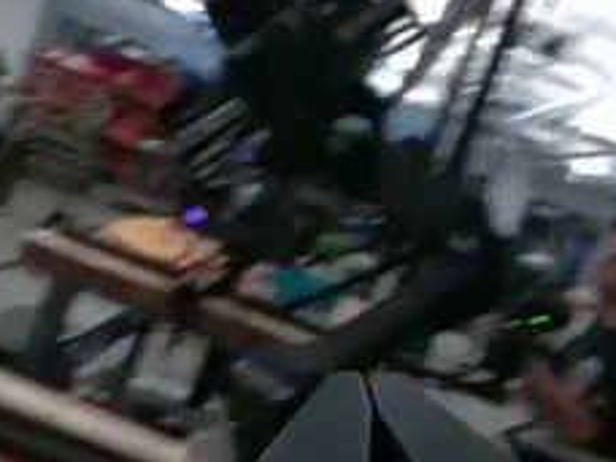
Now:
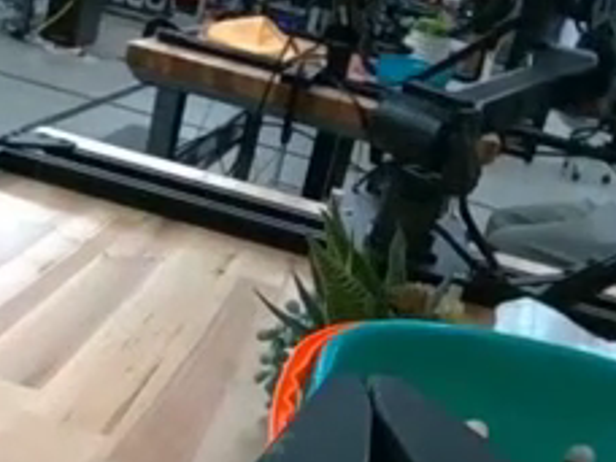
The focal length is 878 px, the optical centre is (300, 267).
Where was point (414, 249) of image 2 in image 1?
out of view
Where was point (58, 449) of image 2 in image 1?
out of view
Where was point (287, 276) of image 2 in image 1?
out of view
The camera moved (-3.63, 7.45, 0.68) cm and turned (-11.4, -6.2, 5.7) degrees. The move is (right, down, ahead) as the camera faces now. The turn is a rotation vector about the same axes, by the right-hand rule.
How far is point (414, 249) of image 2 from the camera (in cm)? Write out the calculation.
In image 1: out of view, so can't triangulate
Depth ~ 76.3 cm
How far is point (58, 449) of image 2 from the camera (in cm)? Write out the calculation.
In image 1: out of view, so can't triangulate
Depth ~ 41.4 cm
